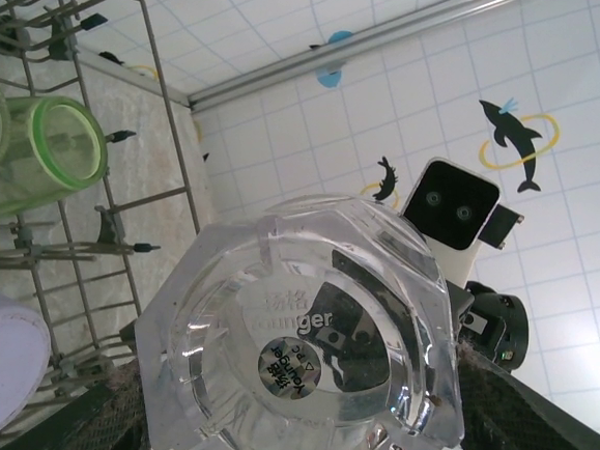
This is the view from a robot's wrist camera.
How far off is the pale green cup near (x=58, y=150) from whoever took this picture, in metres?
It's 0.263 metres away.

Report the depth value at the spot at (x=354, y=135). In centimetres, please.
Its depth is about 78.4 centimetres.

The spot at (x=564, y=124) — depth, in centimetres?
It's roughly 69.8 centimetres from the lens.

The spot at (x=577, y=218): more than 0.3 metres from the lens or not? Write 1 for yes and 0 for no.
1

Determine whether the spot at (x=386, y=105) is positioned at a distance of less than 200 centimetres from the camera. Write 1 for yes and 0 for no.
1

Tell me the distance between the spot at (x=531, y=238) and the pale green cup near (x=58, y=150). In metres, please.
Looks like 0.740 metres.

